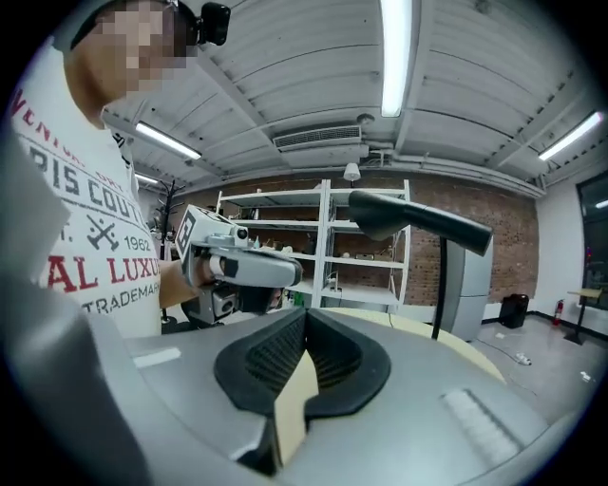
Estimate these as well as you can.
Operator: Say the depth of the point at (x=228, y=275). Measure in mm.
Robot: 127 mm
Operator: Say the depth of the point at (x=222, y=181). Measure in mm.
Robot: 3135 mm
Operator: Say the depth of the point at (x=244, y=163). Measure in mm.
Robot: 2900 mm
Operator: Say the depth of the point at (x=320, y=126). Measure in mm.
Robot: 1748 mm
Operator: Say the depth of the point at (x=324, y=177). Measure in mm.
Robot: 2372 mm
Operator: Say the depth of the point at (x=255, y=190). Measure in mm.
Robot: 2877 mm
